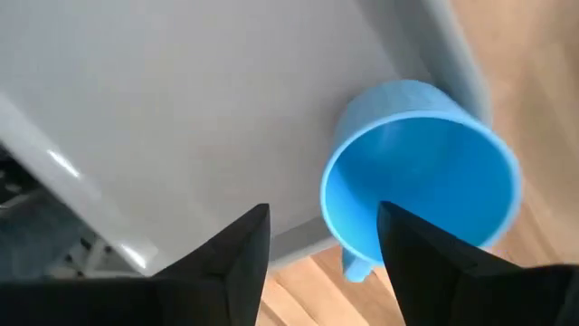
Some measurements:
(1) How far ahead along the tool axis is the mug at (421, 172) from the TCP? Roughly is fine. Use a full sentence.
Solution: The along-axis distance from the fingertips to the mug at (421, 172) works out to 97 mm.
(2) How far to the side of the end effector does the mug at (421, 172) lie? Roughly is fine. Use a full sentence.
Solution: The sideways correction needed to align the end effector with the mug at (421, 172) is 79 mm right.
